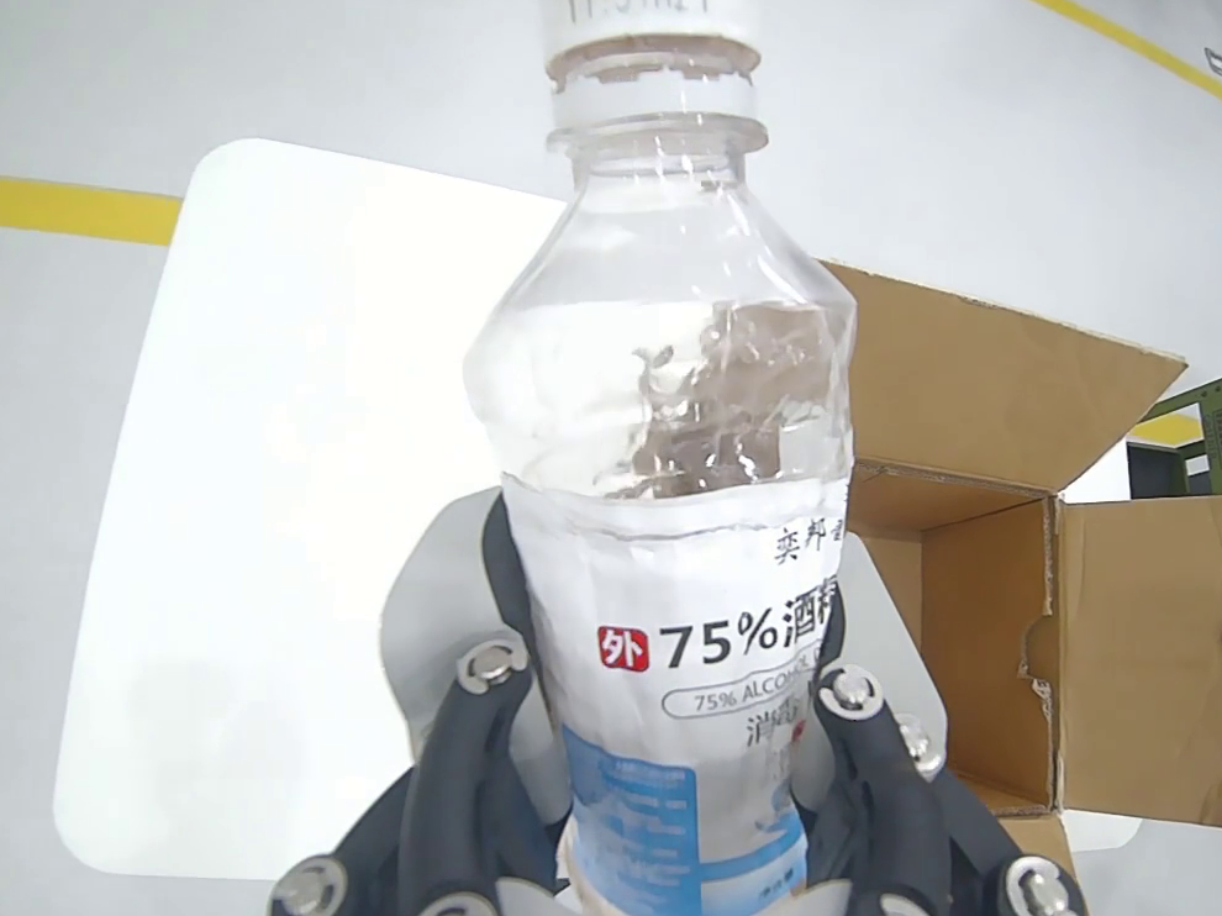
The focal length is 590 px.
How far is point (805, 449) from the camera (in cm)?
8.6
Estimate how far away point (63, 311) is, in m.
0.97
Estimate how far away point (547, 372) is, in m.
0.08
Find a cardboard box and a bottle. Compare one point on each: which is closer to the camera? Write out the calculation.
Cardboard box: pixel (1072, 635), depth ≈ 42.9 cm
Bottle: pixel (659, 377), depth ≈ 7.8 cm
Compare the depths: 7.8 < 42.9
Answer: bottle
